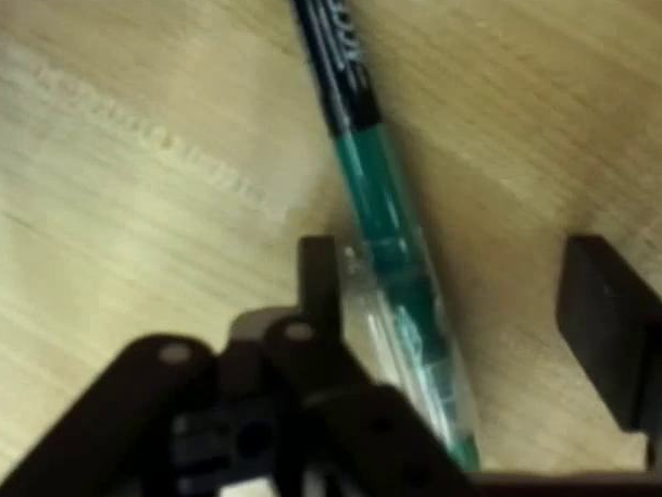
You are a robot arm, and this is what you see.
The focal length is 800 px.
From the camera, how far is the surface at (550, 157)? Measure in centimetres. The distance between the lens and the surface at (550, 157) is 16.3 centimetres.
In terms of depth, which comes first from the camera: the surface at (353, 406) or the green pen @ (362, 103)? Between the surface at (353, 406) and the green pen @ (362, 103), the lens is nearest to the surface at (353, 406).
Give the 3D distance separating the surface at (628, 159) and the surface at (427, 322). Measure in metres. The real-world distance between the surface at (628, 159) and the surface at (427, 322) is approximately 0.052 metres.
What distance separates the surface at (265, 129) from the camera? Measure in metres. The surface at (265, 129) is at a depth of 0.163 metres.
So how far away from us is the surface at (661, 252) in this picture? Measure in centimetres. Looking through the camera, the surface at (661, 252) is about 16.7 centimetres away.
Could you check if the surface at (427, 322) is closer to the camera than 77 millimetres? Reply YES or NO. NO
